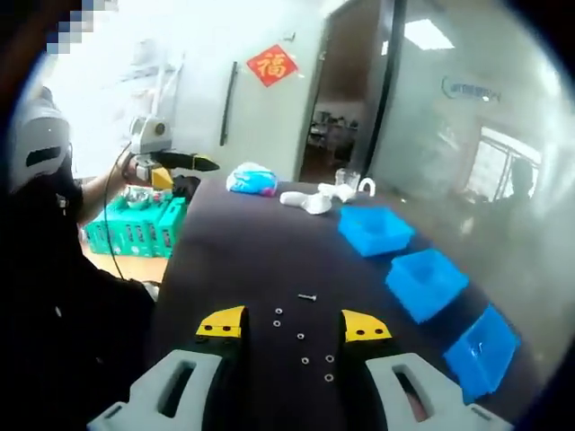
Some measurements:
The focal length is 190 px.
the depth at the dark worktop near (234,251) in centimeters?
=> I'd say 31 centimeters.
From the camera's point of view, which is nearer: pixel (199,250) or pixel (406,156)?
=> Pixel (199,250) is closer.
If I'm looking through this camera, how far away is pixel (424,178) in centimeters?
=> That's 55 centimeters.
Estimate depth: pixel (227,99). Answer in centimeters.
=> About 128 centimeters.
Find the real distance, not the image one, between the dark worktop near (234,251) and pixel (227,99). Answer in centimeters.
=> My estimate is 153 centimeters.
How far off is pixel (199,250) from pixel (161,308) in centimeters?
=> Looks like 13 centimeters.
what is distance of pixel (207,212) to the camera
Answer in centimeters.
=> About 40 centimeters from the camera.
